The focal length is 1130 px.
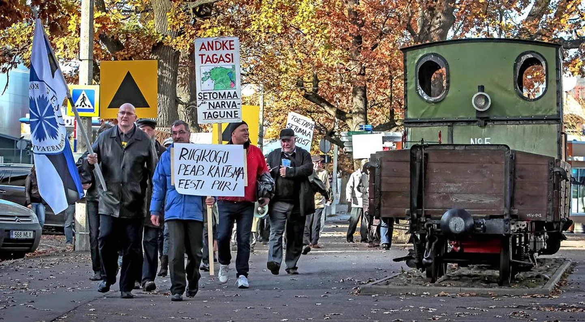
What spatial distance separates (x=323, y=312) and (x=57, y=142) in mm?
2857

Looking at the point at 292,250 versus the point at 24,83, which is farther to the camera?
the point at 24,83

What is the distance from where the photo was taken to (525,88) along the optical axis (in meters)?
15.5

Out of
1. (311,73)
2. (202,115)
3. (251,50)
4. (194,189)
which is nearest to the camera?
(194,189)

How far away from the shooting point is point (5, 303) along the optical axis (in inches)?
416

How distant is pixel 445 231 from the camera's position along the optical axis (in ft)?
38.3

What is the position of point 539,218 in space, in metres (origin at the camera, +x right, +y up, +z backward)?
(2.55, -0.60, -11.69)

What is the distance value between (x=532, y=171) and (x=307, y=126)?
39.0 feet

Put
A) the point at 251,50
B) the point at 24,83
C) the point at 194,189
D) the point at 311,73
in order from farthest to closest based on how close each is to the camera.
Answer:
1. the point at 24,83
2. the point at 311,73
3. the point at 251,50
4. the point at 194,189

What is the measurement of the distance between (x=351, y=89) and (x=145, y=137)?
103ft

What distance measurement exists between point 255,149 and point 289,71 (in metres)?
22.0

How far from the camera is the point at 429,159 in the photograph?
40.0 feet

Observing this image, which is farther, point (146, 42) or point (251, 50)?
point (251, 50)

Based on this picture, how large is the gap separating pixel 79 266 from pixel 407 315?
7317 millimetres

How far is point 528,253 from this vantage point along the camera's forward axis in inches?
516

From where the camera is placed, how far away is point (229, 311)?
993cm

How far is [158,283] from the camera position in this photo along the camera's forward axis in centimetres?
1289

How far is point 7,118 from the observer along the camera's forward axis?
200 feet

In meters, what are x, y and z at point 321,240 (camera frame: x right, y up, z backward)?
(0.64, -1.77, -25.03)

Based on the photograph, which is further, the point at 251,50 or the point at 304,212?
the point at 251,50

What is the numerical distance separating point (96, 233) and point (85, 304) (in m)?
2.41

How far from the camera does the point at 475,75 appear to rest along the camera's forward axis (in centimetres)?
1551

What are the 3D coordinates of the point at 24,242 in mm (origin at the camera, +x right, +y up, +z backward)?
(-4120, -1252, -17375)
